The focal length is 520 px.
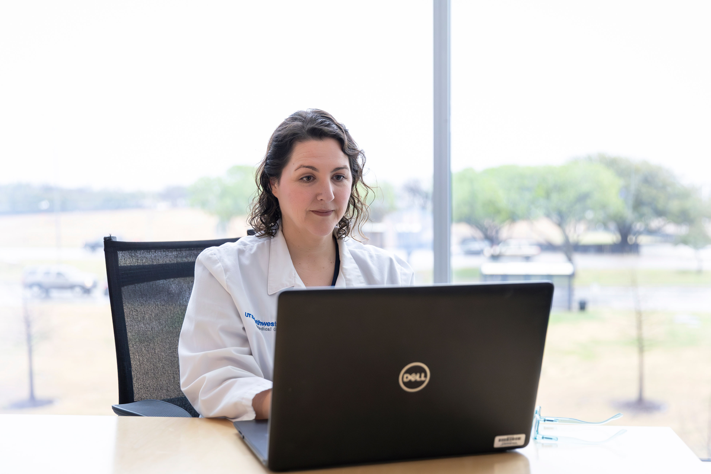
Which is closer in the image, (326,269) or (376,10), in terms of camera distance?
(326,269)

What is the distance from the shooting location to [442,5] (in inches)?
86.0

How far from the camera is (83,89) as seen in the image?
2.45 metres

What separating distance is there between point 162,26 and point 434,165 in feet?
4.63

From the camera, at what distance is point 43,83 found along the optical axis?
2479 mm

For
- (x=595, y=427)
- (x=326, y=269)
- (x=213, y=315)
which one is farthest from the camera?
(x=326, y=269)

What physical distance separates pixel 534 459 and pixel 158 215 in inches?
84.5

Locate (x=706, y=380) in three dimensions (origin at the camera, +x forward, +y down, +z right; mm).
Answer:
(2271, 625, 1525)

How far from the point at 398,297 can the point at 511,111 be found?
1779mm

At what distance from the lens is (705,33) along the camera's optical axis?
85.9 inches

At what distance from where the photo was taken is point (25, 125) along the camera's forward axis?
2.50 metres

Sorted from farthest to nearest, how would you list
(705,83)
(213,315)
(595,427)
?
(705,83), (213,315), (595,427)

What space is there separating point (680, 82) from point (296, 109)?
1647mm

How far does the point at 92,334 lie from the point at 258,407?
1957 mm

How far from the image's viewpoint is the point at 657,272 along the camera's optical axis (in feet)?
7.53

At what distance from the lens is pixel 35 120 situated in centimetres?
249

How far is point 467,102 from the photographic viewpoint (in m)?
2.27

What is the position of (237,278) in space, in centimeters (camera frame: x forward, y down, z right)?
(138, 11, -31)

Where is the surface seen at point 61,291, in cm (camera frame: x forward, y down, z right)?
(258, 27, -145)

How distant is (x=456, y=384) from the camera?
782 millimetres

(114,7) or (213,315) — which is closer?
(213,315)

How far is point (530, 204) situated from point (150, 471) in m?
1.96

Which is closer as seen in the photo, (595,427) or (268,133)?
(595,427)
